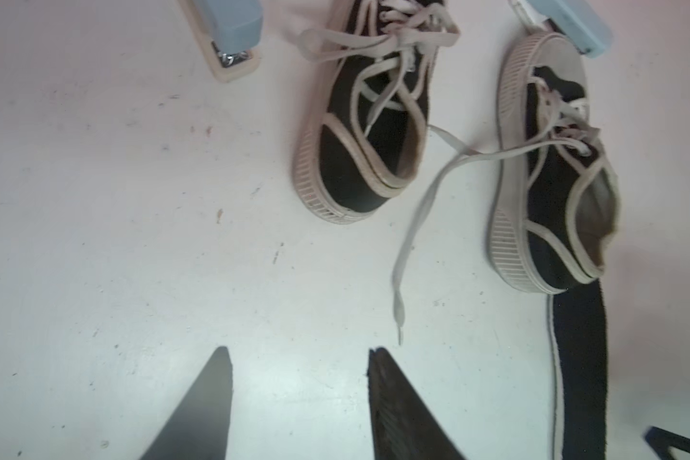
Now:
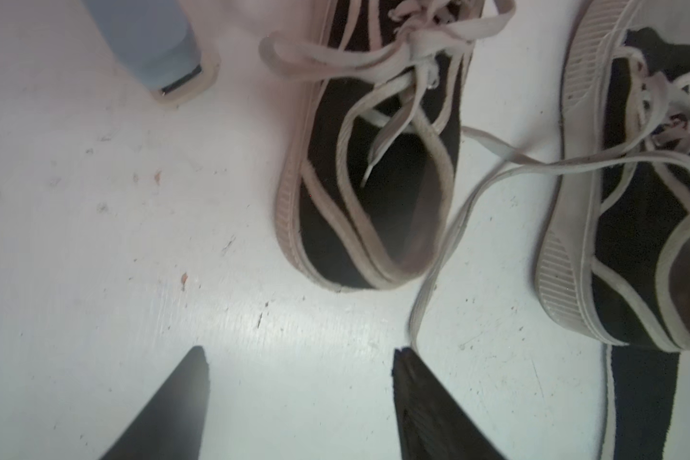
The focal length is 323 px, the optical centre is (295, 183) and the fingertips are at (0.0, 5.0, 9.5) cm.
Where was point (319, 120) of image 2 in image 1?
[337, 85]
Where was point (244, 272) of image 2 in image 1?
[267, 215]
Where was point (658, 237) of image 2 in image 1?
[564, 193]
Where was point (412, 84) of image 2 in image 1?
[397, 66]
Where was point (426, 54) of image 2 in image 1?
[407, 43]
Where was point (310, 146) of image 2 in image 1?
[329, 103]
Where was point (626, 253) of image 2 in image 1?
[547, 209]
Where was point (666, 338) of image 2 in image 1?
[579, 270]
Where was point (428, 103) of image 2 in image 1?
[408, 80]
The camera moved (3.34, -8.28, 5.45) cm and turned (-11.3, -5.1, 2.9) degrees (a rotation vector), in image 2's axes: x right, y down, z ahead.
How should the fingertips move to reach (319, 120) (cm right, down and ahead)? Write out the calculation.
In image 1: (337, 85)
Lens distortion: small
Corrected for the turn = (337, 85) rotated by (11.3, 5.1, -2.9) degrees = (364, 5)
Parallax in y = 5 - 120 = -115 px
Pixels from centre = 5 - 183 = -178 px
Depth = (focal length * move down - pixels from centre * move ahead) / parallax = (323 * (-8.28) - (-178) * 5.45) / (-115) = (-2674.44 - (-970.1)) / (-115) = -1704.34 / (-115) = 14.8 cm
Right of the camera ≈ 1.1 cm
Down from the camera ≈ -2.7 cm
From the fingertips = (right, down, depth) - fingertips = (1.1, -2.7, 14.8) - (0.0, 5.0, 9.5) = (1.1, -7.7, 5.3) cm
Between the fingers? no
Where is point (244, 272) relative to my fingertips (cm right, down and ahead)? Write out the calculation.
In image 1: (267, 215)
Lens distortion: small
Corrected for the turn = (267, 215) rotated by (11.3, 5.1, -2.9) degrees = (296, 152)
Parallax in y = 152 - 272 = -120 px
Pixels from centre = 152 - 183 = -31 px
Depth = (focal length * move down - pixels from centre * move ahead) / parallax = (323 * (-8.28) - (-31) * 5.45) / (-120) = (-2674.44 - (-168.95)) / (-120) = -2505.49 / (-120) = 20.9 cm
Right of the camera ≈ -3.3 cm
Down from the camera ≈ 5.4 cm
From the fingertips = (right, down, depth) - fingertips = (-3.3, 5.4, 20.9) - (0.0, 5.0, 9.5) = (-3.3, 0.4, 11.4) cm
Between the fingers? no
